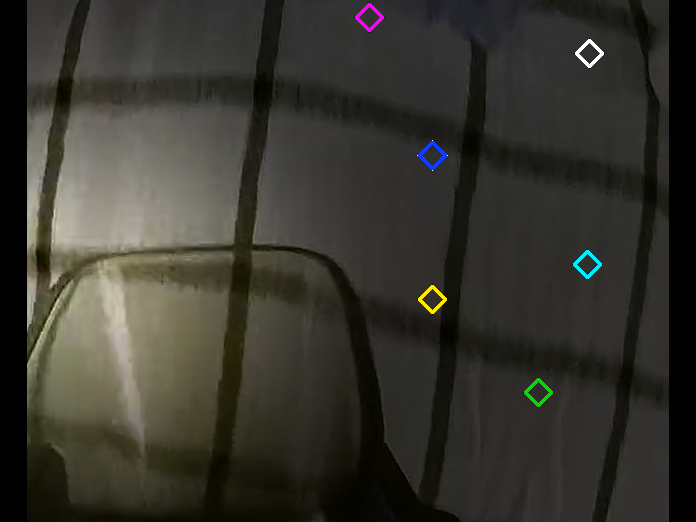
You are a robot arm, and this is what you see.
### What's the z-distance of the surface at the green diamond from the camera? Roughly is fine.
It's roughly 163 millimeters from the lens.

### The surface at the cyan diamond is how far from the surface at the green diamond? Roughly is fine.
That's roughly 38 millimeters.

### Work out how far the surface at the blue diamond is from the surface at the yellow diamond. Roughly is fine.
Straight line: 39 millimeters.

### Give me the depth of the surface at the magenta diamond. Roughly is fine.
Approximately 167 millimeters.

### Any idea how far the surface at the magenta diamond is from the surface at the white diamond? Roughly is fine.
Close to 68 millimeters.

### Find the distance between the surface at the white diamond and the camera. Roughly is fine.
Approximately 168 millimeters.

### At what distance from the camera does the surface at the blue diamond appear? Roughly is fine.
The camera is 166 millimeters from the surface at the blue diamond.

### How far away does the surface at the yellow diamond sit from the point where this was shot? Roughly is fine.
Depth: 164 millimeters.

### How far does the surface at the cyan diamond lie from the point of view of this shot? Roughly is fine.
Looks like 165 millimeters.

